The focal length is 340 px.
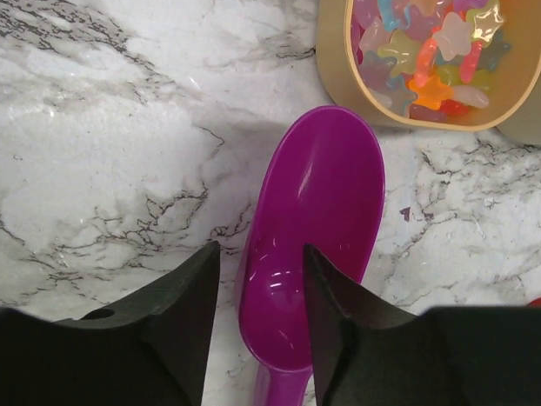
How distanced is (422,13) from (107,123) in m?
0.157

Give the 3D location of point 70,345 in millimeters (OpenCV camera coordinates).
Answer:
(-27, 19, 45)

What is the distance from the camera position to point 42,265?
16.7 cm

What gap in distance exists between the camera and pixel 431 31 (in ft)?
0.532

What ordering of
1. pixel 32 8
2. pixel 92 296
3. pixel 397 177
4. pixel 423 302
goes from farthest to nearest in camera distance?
1. pixel 423 302
2. pixel 397 177
3. pixel 92 296
4. pixel 32 8

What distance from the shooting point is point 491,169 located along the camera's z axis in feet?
0.707

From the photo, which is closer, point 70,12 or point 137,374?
point 137,374

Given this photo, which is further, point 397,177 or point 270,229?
point 397,177

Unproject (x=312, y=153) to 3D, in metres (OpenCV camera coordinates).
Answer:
(0.018, -0.021, 0.145)

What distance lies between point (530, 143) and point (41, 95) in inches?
10.42

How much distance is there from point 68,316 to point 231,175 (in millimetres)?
111

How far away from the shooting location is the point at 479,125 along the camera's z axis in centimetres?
15.6

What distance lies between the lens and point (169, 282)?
9.8cm

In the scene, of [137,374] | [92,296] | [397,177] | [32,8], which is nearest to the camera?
[137,374]

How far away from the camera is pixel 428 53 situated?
0.164m

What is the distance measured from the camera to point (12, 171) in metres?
0.156

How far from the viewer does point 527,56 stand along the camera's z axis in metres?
0.162

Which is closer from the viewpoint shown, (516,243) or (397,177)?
(397,177)

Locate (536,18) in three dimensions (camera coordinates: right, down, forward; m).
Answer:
(0.126, -0.087, 0.159)

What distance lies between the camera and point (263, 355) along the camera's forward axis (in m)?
0.158

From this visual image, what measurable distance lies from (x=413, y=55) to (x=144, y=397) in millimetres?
174

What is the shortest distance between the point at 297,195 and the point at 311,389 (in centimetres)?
13.9

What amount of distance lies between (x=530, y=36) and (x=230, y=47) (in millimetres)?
145
